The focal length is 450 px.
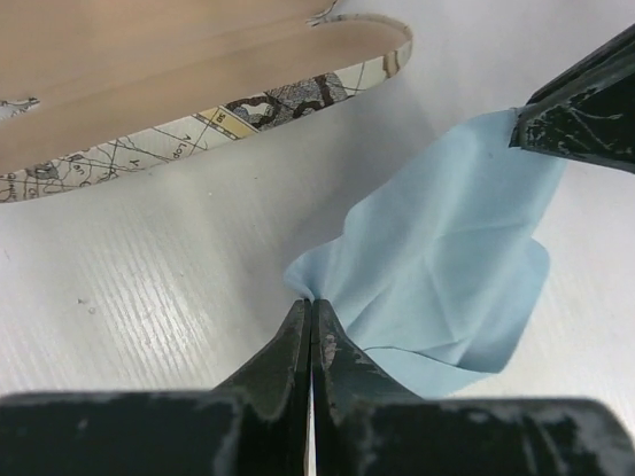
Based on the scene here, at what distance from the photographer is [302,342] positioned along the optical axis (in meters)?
0.103

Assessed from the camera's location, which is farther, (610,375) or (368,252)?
(610,375)

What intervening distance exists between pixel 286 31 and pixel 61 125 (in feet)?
0.305

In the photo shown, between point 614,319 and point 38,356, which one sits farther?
point 614,319

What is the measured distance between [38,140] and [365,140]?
12.4cm

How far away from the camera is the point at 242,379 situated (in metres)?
0.083

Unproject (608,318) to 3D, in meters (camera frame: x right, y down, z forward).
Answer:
(0.143, 0.039, 0.216)

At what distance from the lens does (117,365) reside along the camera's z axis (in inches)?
7.05

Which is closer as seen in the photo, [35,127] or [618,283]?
[35,127]

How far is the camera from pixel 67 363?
0.176 metres

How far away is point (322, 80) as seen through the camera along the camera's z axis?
5.52 inches

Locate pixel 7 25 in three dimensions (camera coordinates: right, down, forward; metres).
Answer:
(-0.116, -0.079, 0.168)

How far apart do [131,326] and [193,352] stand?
27 mm

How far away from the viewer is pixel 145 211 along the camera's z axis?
0.596ft

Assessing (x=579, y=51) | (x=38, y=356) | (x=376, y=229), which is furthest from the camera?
(x=579, y=51)

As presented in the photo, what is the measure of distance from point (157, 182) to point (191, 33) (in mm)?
60

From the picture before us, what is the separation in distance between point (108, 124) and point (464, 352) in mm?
161

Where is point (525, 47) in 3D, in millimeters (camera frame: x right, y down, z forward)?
(97, -89, 210)

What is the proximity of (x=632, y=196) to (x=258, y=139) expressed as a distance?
18.3cm

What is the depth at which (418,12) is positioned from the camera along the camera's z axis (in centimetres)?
20.1

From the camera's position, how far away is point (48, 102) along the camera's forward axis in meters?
0.169

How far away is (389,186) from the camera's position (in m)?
0.151

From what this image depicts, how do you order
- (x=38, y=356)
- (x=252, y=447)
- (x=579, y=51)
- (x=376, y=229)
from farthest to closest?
1. (x=579, y=51)
2. (x=38, y=356)
3. (x=376, y=229)
4. (x=252, y=447)
